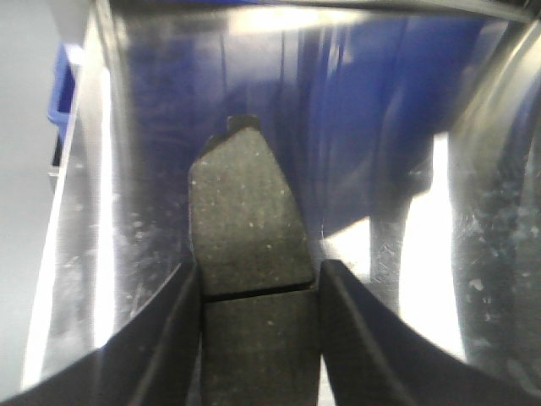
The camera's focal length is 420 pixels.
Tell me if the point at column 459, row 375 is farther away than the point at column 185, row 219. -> No.
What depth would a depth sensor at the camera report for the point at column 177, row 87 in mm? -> 418
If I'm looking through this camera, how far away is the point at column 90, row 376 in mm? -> 65
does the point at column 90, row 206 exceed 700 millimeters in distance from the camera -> No.
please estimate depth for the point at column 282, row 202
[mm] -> 130
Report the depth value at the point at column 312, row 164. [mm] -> 383
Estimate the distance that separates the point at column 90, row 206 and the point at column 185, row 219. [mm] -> 75
